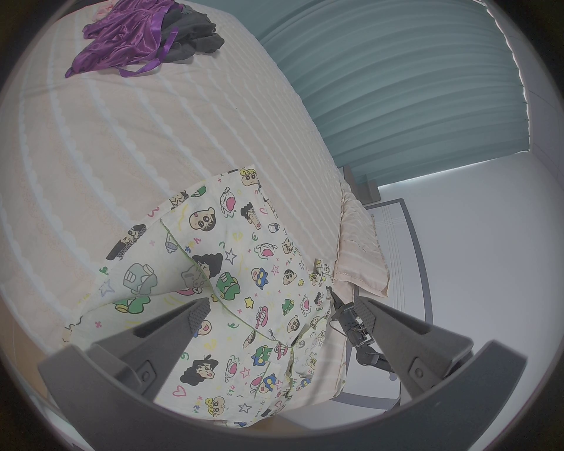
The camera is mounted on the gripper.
[request] Find the distance between point (356,237) and the camera. Use m. Just the number.
[reply] 0.775
[request] How much distance lies between point (356,237) and point (190,319), point to point? Use m. Just the number.
[reply] 0.846
[request] Estimate depth: point (346,122). Use m. Just the number.
[reply] 1.096
[request] Along the viewing direction, how far away is point (310,149)? Use m. Just the number.
[reply] 0.738
